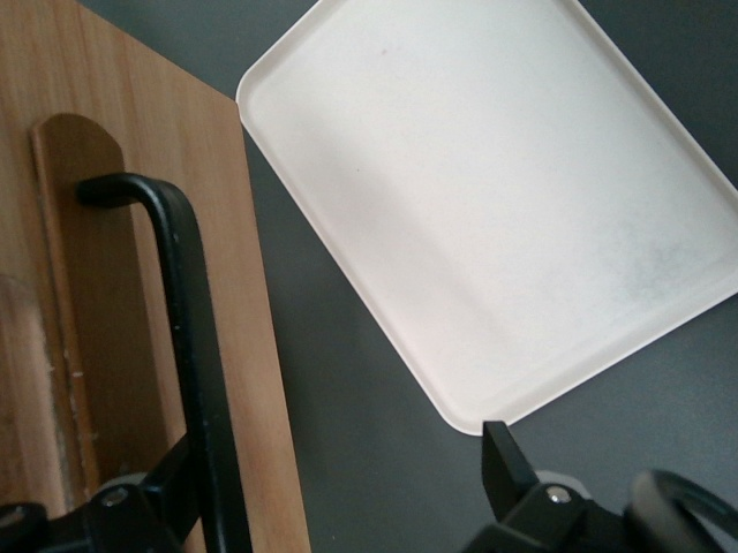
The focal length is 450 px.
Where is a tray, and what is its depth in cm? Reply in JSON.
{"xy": [509, 196], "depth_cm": 35.8}
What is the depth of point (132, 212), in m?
0.160
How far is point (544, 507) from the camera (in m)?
0.091
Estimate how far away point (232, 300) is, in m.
0.216
